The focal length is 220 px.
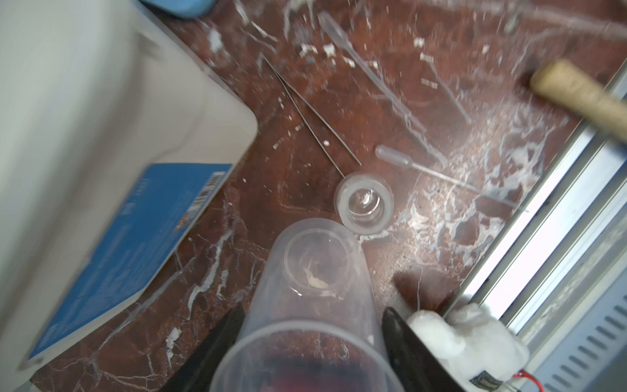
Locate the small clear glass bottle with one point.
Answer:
(364,203)

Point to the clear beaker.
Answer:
(315, 322)

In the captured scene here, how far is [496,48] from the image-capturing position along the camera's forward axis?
0.624 feet

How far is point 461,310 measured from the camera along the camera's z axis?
0.660ft

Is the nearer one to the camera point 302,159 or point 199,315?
point 302,159

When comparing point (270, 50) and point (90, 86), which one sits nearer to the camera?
point (90, 86)

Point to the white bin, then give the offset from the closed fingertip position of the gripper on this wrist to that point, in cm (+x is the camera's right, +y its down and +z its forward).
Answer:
(85, 101), offset (-7.6, -8.0, -2.0)

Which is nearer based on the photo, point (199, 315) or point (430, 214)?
point (430, 214)

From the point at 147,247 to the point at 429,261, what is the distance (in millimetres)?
263

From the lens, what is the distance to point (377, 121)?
0.213 metres

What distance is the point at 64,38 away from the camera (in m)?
0.065

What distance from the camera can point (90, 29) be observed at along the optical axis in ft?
0.226

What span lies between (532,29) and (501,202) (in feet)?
0.452

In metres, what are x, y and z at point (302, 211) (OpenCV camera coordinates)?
(-0.011, 0.016, 0.235)

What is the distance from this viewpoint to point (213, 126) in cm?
15.6

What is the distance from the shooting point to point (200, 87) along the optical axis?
0.132 metres

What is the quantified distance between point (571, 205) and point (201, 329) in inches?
15.76

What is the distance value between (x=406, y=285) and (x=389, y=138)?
139 millimetres

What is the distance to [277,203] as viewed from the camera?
0.787 ft

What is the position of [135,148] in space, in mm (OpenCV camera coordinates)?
(-87, -22, 108)
